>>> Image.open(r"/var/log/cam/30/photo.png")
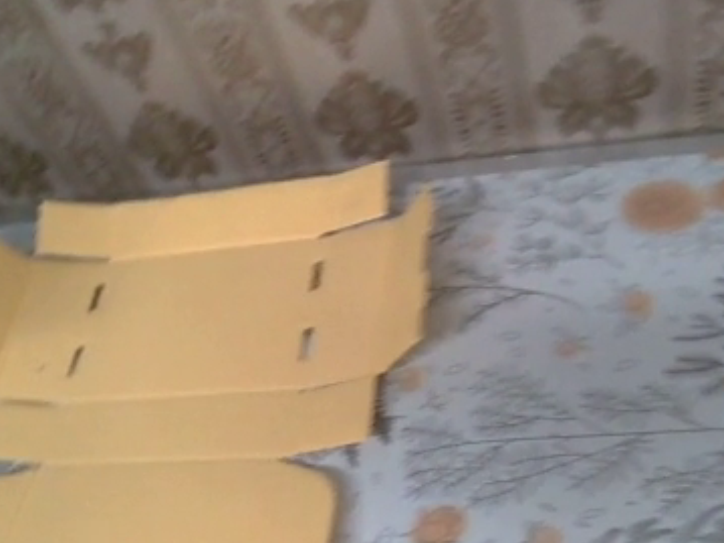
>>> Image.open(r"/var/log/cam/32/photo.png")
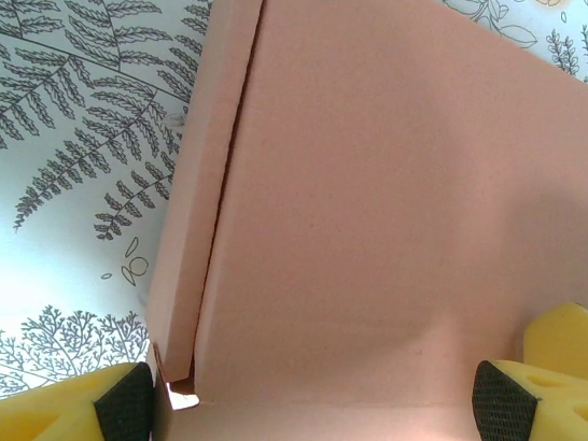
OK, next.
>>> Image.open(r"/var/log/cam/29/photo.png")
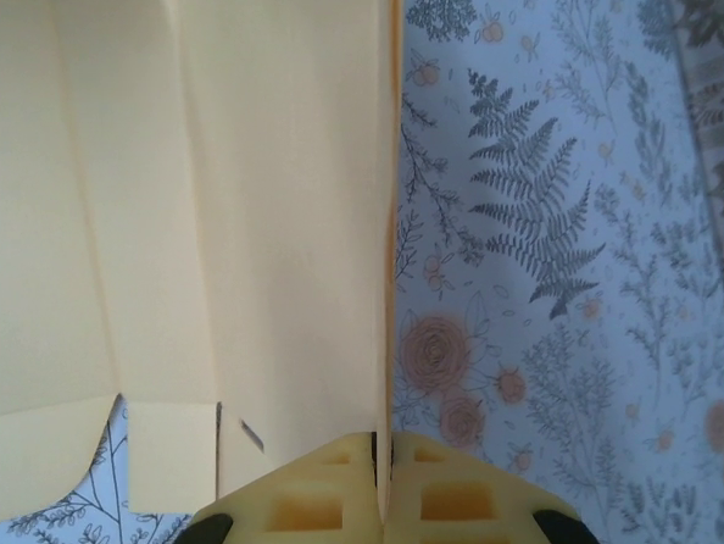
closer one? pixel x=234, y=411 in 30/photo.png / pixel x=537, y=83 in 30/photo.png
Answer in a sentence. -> Pixel x=234, y=411 in 30/photo.png is closer to the camera.
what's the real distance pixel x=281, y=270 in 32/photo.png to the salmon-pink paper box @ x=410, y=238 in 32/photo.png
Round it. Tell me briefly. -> Approximately 3 centimetres.
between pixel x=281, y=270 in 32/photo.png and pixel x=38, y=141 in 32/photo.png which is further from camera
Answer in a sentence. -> Pixel x=38, y=141 in 32/photo.png is deeper.
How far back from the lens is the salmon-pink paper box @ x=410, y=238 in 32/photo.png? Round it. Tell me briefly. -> 10 centimetres or so.
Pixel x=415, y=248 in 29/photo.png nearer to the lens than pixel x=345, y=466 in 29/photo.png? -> No.
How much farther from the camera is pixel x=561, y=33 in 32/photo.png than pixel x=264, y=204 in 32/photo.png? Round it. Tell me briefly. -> About 9 centimetres further away.
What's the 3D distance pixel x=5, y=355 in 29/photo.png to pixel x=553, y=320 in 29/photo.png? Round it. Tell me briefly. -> Straight line: 27 centimetres.
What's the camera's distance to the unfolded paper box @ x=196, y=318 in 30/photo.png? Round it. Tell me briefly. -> About 46 centimetres from the camera.
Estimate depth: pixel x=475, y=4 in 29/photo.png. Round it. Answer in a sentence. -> It's roughly 28 centimetres from the lens.
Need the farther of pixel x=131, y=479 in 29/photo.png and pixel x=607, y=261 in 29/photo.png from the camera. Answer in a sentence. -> Pixel x=607, y=261 in 29/photo.png is further away.
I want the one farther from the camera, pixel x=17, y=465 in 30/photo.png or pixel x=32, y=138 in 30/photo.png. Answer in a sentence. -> Pixel x=32, y=138 in 30/photo.png is deeper.
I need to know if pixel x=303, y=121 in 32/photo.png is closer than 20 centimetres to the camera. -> Yes.
